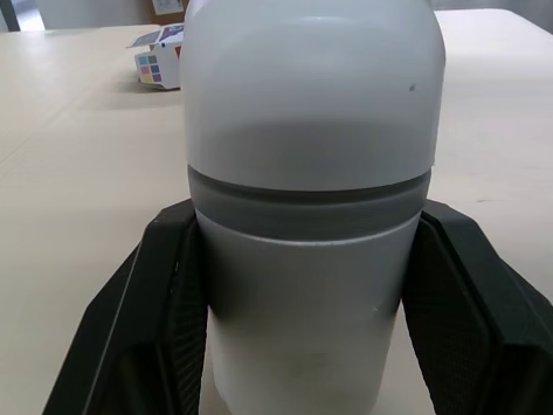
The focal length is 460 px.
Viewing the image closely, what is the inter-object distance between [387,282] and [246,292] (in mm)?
24

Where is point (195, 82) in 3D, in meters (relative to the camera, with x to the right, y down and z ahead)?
(-0.012, -0.019, 0.069)

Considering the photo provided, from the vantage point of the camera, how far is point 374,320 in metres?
0.084

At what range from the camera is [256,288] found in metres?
0.076

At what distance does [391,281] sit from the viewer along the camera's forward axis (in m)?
0.080

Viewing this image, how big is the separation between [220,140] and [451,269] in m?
0.039

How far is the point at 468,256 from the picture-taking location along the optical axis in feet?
0.229

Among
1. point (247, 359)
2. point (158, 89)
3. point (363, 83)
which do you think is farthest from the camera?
point (158, 89)

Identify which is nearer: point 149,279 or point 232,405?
point 149,279

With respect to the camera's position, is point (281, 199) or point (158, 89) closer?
point (281, 199)

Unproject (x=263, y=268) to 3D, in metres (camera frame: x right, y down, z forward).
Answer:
(-0.002, 0.009, 0.073)

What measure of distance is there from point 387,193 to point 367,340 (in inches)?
1.26

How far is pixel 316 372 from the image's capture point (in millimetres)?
87

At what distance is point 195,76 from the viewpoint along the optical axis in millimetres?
69

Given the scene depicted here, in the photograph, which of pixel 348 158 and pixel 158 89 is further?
pixel 158 89

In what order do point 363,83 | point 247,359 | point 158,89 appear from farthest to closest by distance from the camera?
point 158,89, point 247,359, point 363,83

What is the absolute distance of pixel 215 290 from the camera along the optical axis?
3.29 inches

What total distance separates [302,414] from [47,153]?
0.835 feet

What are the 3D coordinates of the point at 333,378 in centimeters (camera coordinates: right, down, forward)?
(1.1, 3.2, 8.8)

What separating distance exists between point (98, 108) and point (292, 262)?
31.9cm

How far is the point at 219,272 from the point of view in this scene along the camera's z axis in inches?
3.12

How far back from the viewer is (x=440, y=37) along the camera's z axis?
74mm
